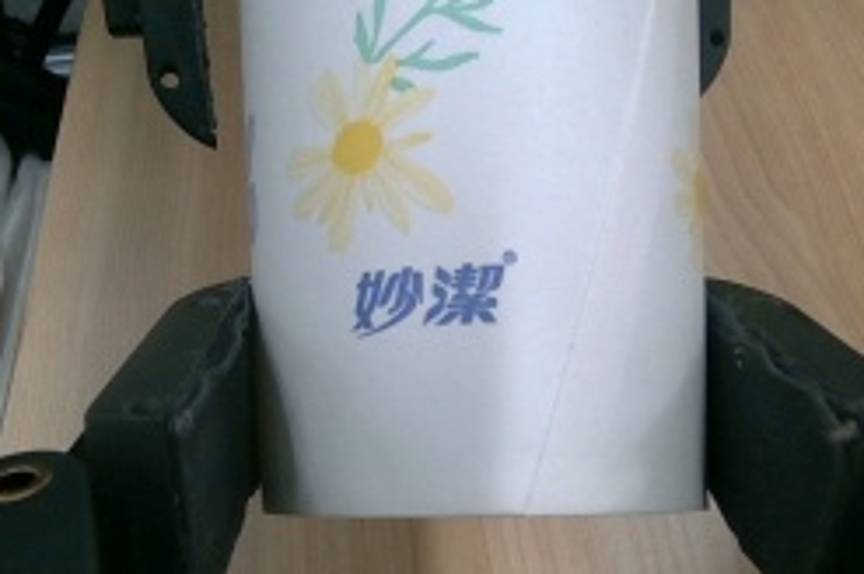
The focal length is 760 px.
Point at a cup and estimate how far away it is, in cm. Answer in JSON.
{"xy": [477, 225], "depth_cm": 7.7}
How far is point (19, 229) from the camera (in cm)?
27.8
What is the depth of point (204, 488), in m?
0.07
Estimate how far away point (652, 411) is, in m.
0.08
